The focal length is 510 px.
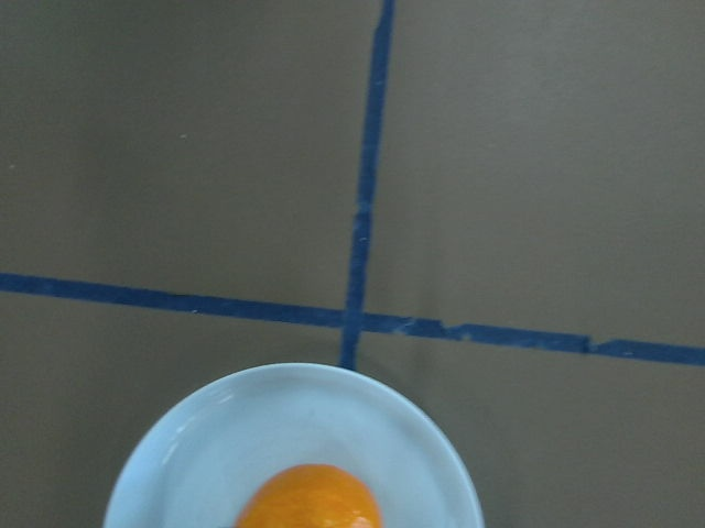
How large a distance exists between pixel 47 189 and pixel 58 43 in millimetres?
91

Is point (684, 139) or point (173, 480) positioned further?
point (684, 139)

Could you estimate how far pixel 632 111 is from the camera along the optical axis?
1.025 ft

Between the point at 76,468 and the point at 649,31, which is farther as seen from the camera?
the point at 649,31

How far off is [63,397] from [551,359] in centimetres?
28.7

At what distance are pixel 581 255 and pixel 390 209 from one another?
118 mm

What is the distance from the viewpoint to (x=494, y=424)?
11.80 inches

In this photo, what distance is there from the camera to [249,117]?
0.31 meters

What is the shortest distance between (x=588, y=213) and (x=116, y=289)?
0.29 meters

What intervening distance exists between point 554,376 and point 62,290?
296 mm

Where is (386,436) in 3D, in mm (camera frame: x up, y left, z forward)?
(-100, -19, 293)

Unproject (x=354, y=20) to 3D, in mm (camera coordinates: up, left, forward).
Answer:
(149, 0, 314)

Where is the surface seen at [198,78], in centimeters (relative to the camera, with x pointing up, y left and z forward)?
(11.2, 9.4, 31.0)

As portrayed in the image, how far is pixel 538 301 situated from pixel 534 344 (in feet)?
0.08

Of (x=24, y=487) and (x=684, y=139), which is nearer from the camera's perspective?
(x=24, y=487)

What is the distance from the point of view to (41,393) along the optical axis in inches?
11.64

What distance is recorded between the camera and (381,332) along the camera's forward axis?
0.30 m

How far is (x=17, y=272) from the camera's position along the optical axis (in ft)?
0.98

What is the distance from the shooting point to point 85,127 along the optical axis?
307 millimetres

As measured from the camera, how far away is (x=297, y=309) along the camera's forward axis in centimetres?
30.3

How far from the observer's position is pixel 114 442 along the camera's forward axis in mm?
294
